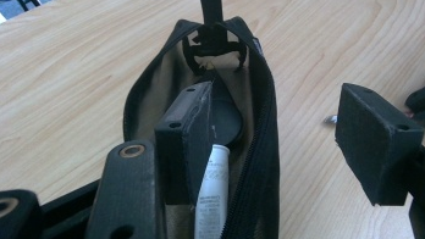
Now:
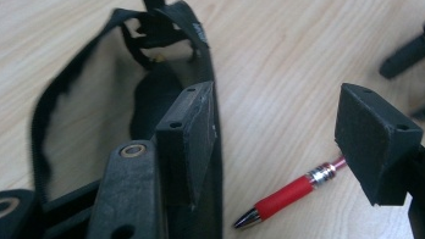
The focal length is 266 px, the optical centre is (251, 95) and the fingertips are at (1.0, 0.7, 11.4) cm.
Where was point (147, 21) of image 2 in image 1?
[203, 32]
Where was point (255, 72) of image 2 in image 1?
[296, 86]
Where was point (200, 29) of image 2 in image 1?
[258, 44]
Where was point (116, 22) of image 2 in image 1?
[181, 32]
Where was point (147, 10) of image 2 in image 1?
[204, 22]
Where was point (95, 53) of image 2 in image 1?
[162, 59]
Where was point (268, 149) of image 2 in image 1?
[306, 158]
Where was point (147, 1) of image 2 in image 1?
[206, 15]
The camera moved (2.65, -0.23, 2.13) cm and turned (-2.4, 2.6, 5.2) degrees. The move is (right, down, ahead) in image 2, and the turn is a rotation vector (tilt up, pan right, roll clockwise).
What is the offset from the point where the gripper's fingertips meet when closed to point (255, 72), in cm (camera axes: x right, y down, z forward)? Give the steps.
Same point in image 1: (296, 86)
Lens distortion: small
With the camera's turn undone = (296, 86) rotated by (2.4, -2.6, -5.2) degrees = (282, 71)
Shift in x = 282 - 255 = 27 px
Pixels from centre = 282 - 251 = 31 px
Depth = (focal length · move right - pixels from centre · move ahead) / shift = (266 · 2.65 - 31 · 2.13) / 27 = (704.9 - 66.03) / 27 = 638.87 / 27 = 23.7 cm
Right of the camera = (x - centre x) · depth / focal length = (255 - 251) · 23.7 / 266 = 0.4 cm
Down from the camera = (y - centre y) · depth / focal length = (72 - 95) · 23.7 / 266 = -2.0 cm
From the fingertips = (right, down, depth) - fingertips = (0.4, -2.0, 23.7) - (1.0, 0.7, 11.4) = (-0.6, -2.7, 12.3) cm
Between the fingers? no
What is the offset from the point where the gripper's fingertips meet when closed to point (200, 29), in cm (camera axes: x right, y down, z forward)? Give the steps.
Same point in image 1: (258, 44)
Lens distortion: small
With the camera's turn undone = (258, 44) rotated by (2.4, -2.6, -5.2) degrees = (241, 32)
Shift in x = 241 - 200 = 41 px
Pixels from centre = 241 - 251 = -10 px
Depth = (focal length · move right - pixels from centre · move ahead) / shift = (266 · 2.65 - (-10) · 2.13) / 41 = (704.9 - (-21.3)) / 41 = 726.2 / 41 = 17.7 cm
Right of the camera = (x - centre x) · depth / focal length = (200 - 251) · 17.7 / 266 = -3.4 cm
Down from the camera = (y - centre y) · depth / focal length = (29 - 95) · 17.7 / 266 = -4.4 cm
From the fingertips = (right, down, depth) - fingertips = (-3.4, -4.4, 17.7) - (1.0, 0.7, 11.4) = (-4.4, -5.1, 6.3) cm
Between the fingers? no
